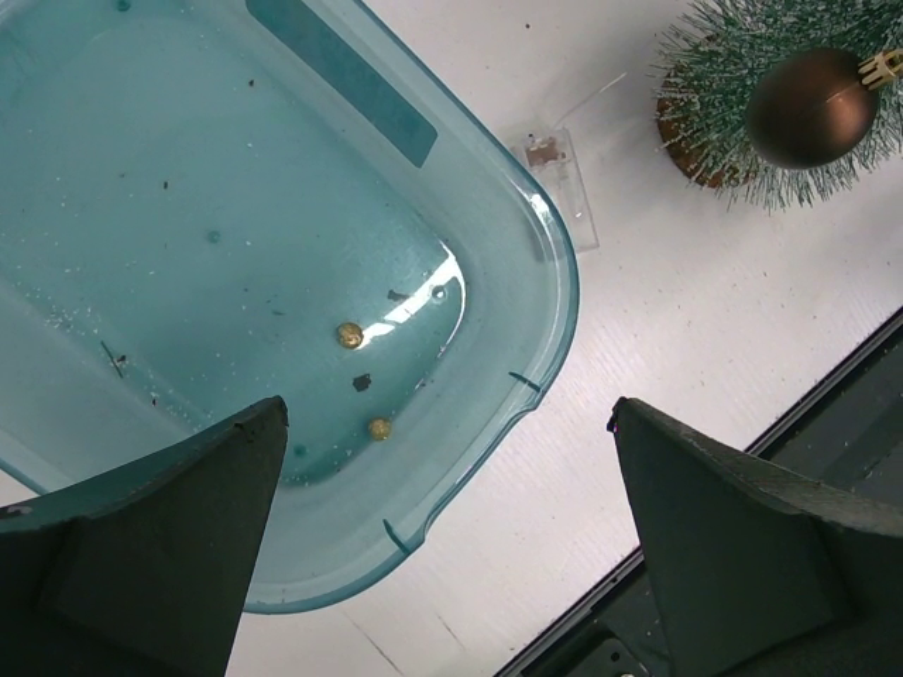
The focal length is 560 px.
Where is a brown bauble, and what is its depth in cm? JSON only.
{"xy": [810, 112], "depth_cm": 21.6}
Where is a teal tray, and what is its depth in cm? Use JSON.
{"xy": [240, 177], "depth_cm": 31.6}
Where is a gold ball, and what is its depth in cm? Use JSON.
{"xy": [349, 332], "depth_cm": 32.9}
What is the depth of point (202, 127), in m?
0.31
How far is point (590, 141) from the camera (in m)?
0.36
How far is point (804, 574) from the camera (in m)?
0.07
